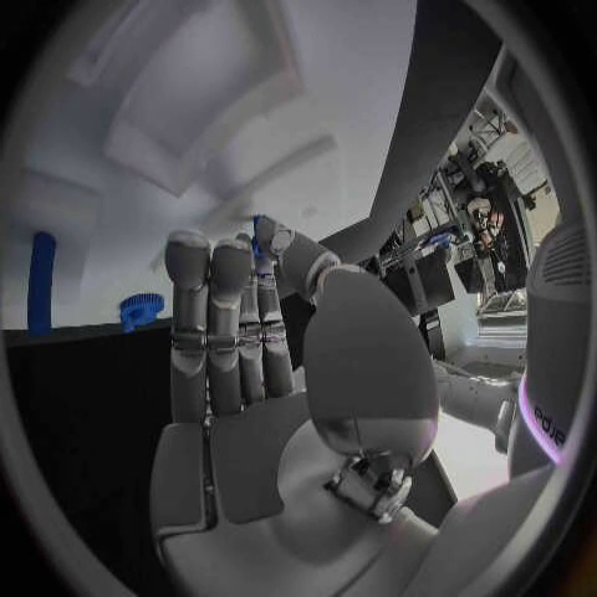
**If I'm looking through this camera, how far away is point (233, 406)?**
3.2 inches.

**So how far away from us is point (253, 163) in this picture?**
3.4 inches.

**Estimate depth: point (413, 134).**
3.9 inches.

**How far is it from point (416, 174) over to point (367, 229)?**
5.5 inches.

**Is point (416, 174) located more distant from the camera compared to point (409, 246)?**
No.

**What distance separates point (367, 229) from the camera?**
11.7 inches.

